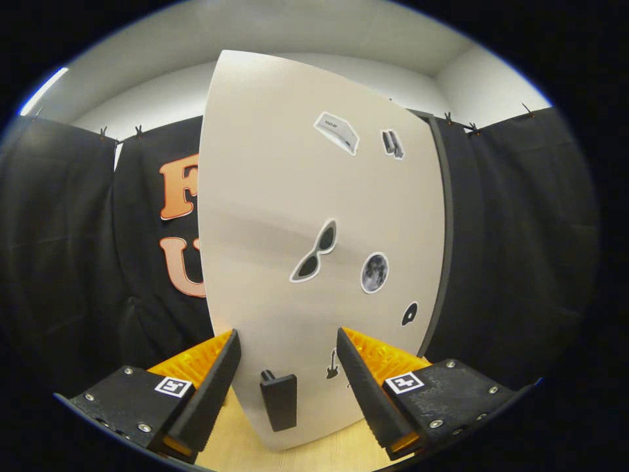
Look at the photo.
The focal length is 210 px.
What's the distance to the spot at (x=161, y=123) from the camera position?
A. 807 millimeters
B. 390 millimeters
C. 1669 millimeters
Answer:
A
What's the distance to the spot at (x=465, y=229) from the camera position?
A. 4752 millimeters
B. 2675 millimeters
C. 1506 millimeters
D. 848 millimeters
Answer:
D
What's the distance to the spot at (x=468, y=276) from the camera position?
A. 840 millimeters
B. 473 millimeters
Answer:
A
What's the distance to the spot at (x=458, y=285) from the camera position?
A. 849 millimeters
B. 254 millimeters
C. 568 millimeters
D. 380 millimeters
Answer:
A
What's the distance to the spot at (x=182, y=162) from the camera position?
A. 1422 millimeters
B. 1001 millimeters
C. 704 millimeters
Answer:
C
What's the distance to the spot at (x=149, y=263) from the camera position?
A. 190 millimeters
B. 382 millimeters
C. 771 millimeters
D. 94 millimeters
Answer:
C
